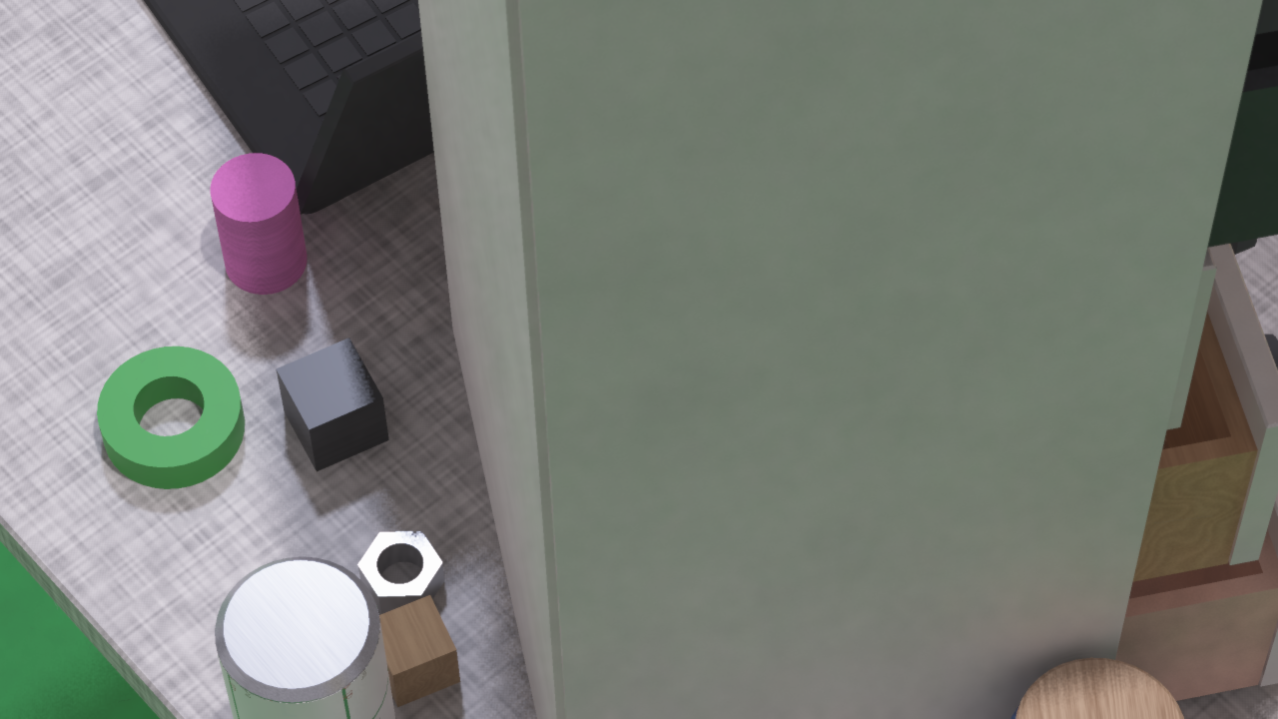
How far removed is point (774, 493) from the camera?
1.214m

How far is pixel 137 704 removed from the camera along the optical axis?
2.173m

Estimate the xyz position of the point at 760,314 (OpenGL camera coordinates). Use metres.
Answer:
(0.040, 0.015, -1.115)

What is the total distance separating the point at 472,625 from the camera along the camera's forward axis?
1.495 m

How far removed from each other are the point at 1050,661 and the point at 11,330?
521 millimetres

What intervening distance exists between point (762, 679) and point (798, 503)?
132 mm

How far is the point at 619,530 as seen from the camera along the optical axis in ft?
3.979

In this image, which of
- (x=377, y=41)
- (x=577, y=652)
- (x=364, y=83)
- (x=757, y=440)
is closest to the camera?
(x=757, y=440)

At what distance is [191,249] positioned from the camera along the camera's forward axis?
160.6 centimetres

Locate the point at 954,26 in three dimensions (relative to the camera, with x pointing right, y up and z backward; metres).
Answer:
(0.093, 0.098, -1.007)

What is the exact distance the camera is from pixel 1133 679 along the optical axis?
1.356 meters

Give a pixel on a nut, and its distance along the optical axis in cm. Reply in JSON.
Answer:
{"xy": [396, 552], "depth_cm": 150.5}

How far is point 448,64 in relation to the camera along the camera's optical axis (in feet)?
4.133

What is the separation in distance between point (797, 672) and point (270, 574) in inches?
8.52

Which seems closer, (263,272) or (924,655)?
(924,655)

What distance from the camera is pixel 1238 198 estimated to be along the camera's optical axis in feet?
3.750

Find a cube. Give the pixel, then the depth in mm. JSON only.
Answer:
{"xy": [332, 404], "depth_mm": 1515}

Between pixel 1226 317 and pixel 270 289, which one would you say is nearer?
pixel 1226 317

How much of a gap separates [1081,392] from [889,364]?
8.3 centimetres
